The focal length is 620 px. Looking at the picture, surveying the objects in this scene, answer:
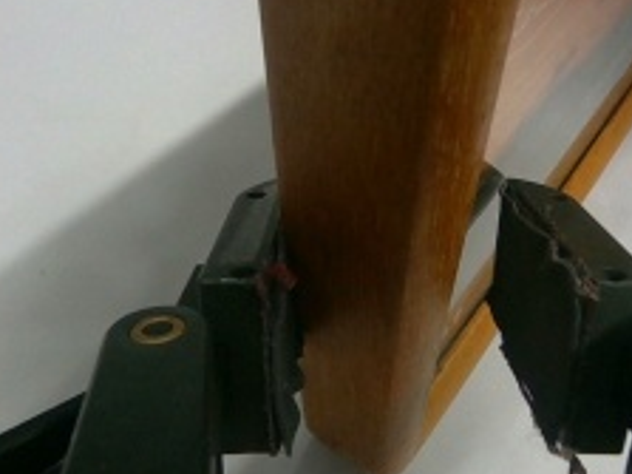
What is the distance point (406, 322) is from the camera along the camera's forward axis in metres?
0.08

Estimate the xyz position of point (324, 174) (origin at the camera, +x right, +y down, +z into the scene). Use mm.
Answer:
(1, -7, 70)

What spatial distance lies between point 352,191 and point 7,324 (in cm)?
10.0

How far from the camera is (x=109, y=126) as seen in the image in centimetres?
16.7

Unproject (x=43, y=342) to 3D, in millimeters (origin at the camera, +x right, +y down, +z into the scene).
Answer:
(-58, 22, 135)

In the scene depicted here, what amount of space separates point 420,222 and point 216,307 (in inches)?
1.06

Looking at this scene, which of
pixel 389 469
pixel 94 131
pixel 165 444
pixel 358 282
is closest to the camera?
pixel 165 444

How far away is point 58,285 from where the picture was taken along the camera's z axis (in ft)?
0.47

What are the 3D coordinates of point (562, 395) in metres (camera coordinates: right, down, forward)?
(0.031, 0.020, 0.076)

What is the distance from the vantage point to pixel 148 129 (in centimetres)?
16.8

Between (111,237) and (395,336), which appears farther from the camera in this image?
(111,237)

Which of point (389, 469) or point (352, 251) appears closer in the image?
point (352, 251)

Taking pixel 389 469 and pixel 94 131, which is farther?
pixel 94 131

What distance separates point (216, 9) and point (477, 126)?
15.7cm

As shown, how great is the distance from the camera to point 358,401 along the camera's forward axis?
9.5 centimetres

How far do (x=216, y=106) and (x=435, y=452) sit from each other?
109 millimetres

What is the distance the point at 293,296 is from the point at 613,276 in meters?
0.04

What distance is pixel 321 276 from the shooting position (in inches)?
3.25

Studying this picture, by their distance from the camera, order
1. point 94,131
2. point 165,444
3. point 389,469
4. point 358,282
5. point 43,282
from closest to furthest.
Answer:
point 165,444, point 358,282, point 389,469, point 43,282, point 94,131

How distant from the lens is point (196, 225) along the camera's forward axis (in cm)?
15.6

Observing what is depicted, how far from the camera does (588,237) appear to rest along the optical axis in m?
0.08

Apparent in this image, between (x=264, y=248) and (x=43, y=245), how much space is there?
0.09 m

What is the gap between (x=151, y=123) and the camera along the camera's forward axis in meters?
0.17
